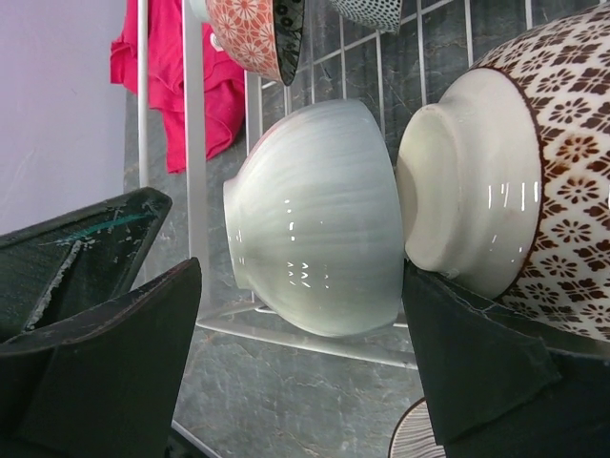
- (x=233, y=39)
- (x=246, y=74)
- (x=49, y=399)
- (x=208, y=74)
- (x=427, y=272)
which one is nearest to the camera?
(x=49, y=399)

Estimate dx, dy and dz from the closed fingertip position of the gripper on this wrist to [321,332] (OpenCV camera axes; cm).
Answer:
(0.9, 2.6, 0.7)

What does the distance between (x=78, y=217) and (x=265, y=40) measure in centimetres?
12.6

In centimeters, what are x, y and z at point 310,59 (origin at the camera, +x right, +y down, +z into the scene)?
(0.5, -14.4, 31.3)

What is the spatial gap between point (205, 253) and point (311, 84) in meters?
0.169

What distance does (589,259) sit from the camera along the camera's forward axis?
87 mm

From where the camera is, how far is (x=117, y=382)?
0.271ft

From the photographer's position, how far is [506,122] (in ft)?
0.331

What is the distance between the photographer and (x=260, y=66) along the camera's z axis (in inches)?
8.41

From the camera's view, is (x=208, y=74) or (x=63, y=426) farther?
(x=208, y=74)

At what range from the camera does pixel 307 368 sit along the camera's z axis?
317 millimetres

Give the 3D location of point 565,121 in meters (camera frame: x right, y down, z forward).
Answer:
(0.064, -0.027, 0.090)

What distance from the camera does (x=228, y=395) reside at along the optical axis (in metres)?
0.388

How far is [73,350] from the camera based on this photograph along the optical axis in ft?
0.220

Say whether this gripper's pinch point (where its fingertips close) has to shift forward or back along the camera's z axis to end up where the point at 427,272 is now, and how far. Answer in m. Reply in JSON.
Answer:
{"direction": "back", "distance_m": 0.023}

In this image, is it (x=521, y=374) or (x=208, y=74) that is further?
(x=208, y=74)

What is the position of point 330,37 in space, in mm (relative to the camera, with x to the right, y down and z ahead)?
(21, -155, 298)

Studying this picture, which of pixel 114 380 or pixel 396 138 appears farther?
pixel 396 138

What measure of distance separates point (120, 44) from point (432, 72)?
44.9 centimetres

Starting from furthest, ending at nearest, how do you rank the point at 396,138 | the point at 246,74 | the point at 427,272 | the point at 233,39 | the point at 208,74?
the point at 208,74 > the point at 246,74 > the point at 396,138 > the point at 233,39 > the point at 427,272

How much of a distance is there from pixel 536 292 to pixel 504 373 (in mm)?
36

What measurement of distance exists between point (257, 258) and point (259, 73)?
5.14 inches

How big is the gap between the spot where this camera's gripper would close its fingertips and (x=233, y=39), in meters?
0.136

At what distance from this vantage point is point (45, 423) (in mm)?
62

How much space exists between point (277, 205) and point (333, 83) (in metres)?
0.194

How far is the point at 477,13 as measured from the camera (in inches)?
8.84

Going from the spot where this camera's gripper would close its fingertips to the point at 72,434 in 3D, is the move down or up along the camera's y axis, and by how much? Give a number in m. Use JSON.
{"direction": "down", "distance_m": 0.022}
